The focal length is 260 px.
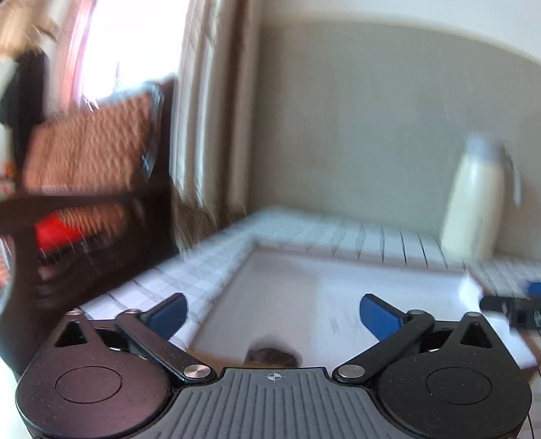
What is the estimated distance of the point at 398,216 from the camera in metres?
0.599

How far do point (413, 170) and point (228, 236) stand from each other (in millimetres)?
457

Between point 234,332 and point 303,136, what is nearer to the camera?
point 234,332

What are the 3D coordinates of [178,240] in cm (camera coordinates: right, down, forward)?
(-25.6, 5.7, 70.2)

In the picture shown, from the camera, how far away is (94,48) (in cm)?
124.3

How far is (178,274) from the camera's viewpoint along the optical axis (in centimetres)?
34.1

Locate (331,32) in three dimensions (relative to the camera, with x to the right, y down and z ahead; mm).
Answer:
(161, -514, 570)

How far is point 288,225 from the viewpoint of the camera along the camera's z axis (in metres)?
0.605

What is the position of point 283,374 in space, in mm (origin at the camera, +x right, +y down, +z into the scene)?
(3, 39, 59)

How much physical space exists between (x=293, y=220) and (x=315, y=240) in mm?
139

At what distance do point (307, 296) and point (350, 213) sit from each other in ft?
1.282

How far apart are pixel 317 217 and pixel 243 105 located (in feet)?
1.147

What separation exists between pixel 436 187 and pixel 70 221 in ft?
4.013

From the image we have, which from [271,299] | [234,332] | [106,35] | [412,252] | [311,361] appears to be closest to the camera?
[311,361]

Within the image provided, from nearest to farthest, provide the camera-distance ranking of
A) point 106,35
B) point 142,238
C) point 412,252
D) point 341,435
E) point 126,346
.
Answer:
point 341,435 → point 126,346 → point 412,252 → point 142,238 → point 106,35

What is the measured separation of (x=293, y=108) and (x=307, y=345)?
60.3 centimetres

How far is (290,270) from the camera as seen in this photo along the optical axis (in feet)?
1.146

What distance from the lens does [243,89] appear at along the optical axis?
0.614 meters

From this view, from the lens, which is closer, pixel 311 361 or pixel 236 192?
pixel 311 361

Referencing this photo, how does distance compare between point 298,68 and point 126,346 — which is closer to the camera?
point 126,346

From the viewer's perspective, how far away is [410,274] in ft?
1.046

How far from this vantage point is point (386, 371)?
5.5cm

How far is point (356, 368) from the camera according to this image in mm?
59
